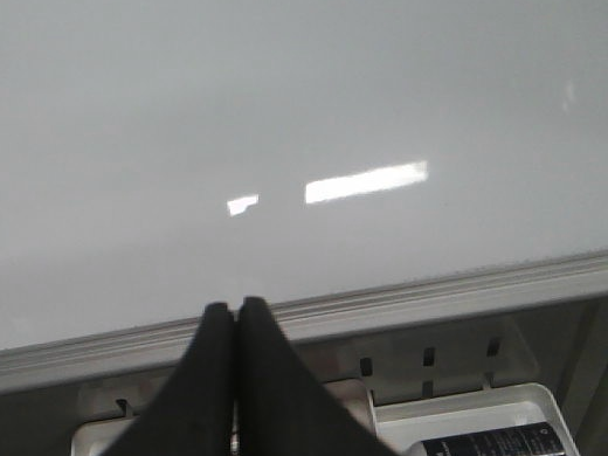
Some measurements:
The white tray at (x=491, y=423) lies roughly 33.5 cm from the fingertips.
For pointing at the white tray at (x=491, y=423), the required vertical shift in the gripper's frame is down.
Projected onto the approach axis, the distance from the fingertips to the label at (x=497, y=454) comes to 18.1 cm.
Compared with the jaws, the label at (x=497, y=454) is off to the right.
